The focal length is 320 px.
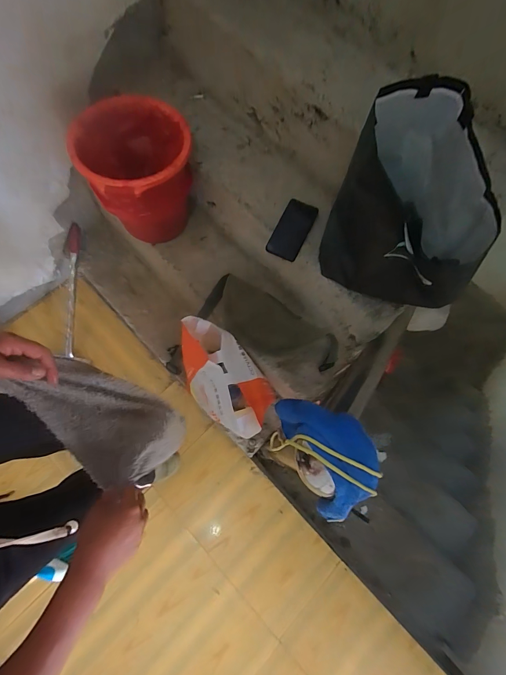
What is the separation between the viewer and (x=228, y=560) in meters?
1.035

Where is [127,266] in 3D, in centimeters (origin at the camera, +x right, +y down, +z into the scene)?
(-48.2, -27.4, 125.1)

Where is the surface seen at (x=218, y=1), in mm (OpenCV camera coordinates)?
(-89, -870, 839)

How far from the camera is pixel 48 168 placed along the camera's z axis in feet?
3.318

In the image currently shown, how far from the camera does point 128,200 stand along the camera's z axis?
30.20 inches

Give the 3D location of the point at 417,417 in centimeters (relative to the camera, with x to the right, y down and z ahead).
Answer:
(95.6, 46.5, 187.6)

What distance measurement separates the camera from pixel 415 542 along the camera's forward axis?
1.192 m

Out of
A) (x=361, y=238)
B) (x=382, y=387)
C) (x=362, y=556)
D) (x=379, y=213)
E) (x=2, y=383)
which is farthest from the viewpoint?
(x=382, y=387)

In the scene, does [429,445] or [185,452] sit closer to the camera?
[185,452]

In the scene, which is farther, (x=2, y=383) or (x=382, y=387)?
(x=382, y=387)

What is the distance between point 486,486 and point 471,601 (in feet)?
1.700

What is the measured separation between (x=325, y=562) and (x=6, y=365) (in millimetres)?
1075

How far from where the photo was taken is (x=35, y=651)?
31.9 cm

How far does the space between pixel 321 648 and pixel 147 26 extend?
1.859 metres

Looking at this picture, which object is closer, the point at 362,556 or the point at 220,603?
the point at 220,603

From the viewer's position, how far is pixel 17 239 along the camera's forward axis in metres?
1.046

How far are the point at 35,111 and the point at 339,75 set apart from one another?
84.5cm

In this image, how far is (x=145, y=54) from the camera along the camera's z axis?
936 millimetres

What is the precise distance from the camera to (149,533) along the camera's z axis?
1.068 metres

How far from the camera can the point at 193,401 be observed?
3.989ft

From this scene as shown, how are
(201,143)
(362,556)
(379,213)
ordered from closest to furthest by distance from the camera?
(379,213) < (201,143) < (362,556)

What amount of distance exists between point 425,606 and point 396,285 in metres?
1.317

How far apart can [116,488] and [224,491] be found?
690 mm
